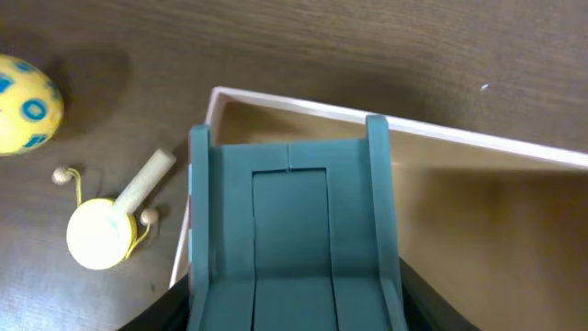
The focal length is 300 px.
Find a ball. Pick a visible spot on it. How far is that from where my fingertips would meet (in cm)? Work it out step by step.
Where the fingertips would meet: pixel (290, 274), depth: about 9.5 cm
Ball: pixel (31, 102), depth: about 19.5 cm
Ahead = object depth - fingertip depth = 19.5 - 9.5 = 10.0 cm
Right of the fingertips: about -17.2 cm
Down from the fingertips: about -7.6 cm
Total distance = sqrt(ahead^2 + right^2 + down^2) = sqrt(10.0^2 + (-17.2)^2 + (-7.6)^2) = 21.3 cm
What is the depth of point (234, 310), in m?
0.066
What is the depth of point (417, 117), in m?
0.229
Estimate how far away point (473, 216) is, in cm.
21.5
